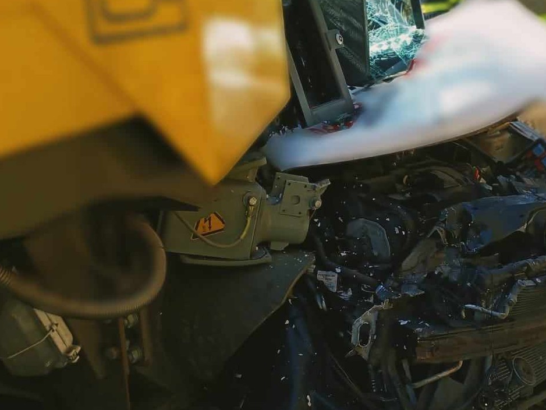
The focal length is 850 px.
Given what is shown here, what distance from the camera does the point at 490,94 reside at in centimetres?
279

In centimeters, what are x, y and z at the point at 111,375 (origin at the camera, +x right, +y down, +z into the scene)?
(-45, 47, 249)

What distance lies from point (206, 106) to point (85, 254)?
72cm

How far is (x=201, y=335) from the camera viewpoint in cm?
262

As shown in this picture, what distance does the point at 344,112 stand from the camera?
2.94m

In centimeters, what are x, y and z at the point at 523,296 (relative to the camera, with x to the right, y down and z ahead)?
(76, 28, 253)

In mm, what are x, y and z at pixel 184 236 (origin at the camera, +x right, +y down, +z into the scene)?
(-255, 90, 2552)

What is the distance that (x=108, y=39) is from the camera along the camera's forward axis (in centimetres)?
119

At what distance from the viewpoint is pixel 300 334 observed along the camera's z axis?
2.60m

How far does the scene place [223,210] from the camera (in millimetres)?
2578

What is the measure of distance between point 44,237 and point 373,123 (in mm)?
1251

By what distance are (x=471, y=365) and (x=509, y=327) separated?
0.66 ft

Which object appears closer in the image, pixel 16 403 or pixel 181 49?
pixel 181 49

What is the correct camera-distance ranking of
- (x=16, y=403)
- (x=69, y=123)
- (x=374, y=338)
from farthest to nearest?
(x=16, y=403) > (x=374, y=338) > (x=69, y=123)

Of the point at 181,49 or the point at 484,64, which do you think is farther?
the point at 484,64

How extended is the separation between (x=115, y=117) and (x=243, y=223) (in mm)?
1373

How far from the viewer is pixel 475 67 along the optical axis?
2.89m

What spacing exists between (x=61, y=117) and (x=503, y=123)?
2.06 m

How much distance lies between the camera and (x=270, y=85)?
1.70 m

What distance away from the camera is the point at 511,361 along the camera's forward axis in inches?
104

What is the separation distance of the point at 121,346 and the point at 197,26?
1315 millimetres

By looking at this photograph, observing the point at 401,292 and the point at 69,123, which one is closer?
the point at 69,123

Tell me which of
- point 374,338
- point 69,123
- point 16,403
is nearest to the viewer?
point 69,123
